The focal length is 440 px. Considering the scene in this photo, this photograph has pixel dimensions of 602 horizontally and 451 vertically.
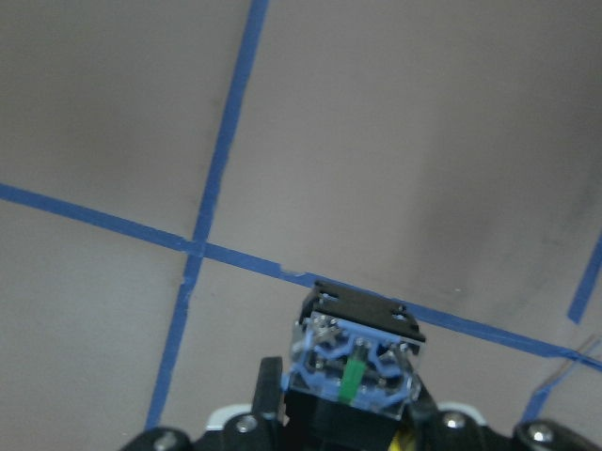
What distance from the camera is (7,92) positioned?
0.266m

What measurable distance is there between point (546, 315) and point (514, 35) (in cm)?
17.3

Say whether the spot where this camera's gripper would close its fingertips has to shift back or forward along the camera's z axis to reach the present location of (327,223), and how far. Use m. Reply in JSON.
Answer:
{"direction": "forward", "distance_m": 0.114}

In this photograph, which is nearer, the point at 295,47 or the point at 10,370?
the point at 295,47

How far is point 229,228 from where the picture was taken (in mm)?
277

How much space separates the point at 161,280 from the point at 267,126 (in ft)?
0.397

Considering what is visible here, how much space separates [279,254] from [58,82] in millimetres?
170

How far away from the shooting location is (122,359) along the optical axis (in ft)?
0.972

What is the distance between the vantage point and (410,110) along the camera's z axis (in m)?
0.259

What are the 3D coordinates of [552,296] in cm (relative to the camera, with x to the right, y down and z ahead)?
(15.9, 4.4, 27.7)

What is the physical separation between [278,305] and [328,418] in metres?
0.162

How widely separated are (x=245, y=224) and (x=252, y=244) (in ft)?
0.046

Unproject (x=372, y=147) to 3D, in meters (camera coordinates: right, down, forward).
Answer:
(0.043, -0.049, 0.264)

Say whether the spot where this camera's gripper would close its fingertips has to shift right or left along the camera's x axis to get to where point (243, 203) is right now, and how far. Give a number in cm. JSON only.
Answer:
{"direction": "left", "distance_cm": 4.9}

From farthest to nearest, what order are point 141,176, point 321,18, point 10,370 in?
point 10,370
point 141,176
point 321,18

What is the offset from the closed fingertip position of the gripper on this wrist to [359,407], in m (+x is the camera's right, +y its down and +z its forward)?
(0.004, -0.007, -0.037)

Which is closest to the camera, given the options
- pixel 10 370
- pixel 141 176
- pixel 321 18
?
pixel 321 18

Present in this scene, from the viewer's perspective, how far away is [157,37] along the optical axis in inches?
10.09

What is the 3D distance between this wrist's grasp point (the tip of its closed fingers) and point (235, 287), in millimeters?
137

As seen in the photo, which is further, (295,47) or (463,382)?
(463,382)

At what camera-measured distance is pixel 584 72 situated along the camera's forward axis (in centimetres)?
25.2

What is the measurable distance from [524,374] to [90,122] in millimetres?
321

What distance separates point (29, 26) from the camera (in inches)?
10.15

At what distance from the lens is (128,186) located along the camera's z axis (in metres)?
0.274

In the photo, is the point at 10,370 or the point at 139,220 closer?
the point at 139,220

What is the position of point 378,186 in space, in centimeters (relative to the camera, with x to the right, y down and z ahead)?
(4.7, -2.5, 26.9)

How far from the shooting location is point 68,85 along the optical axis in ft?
0.864
